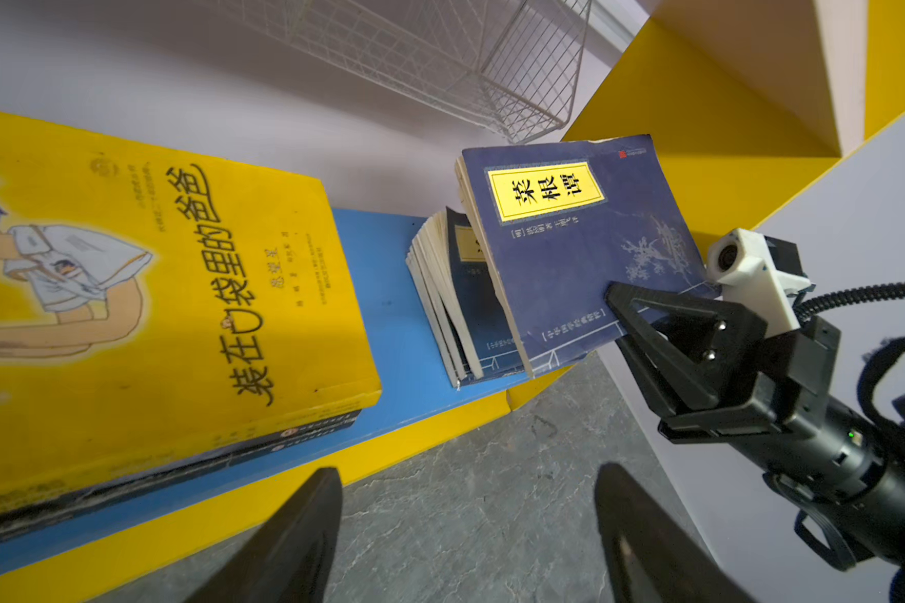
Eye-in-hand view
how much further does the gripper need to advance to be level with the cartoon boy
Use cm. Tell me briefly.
7.0 cm along the approach axis.
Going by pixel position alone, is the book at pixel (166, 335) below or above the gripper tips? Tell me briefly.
The book at pixel (166, 335) appears above the gripper tips in the camera image.
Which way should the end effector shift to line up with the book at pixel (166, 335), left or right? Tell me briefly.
Left, no doubt.
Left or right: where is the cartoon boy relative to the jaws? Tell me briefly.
Left!
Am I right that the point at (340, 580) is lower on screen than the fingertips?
Yes.
